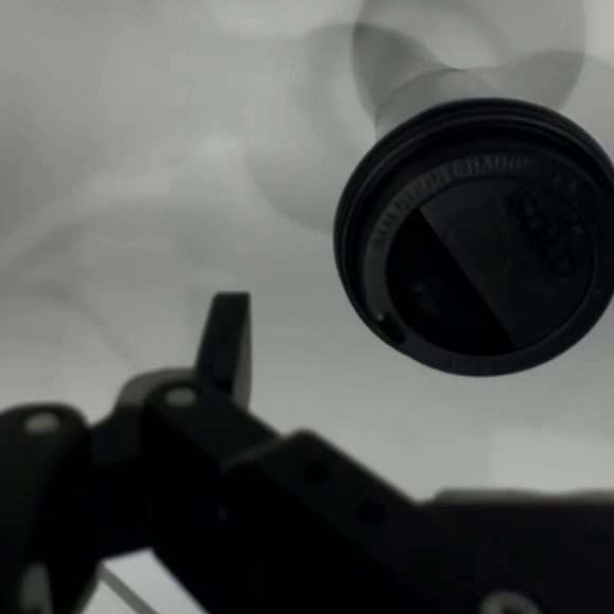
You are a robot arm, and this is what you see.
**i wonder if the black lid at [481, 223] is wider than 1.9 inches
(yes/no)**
Yes.

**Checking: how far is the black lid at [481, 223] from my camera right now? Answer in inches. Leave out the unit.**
7.8

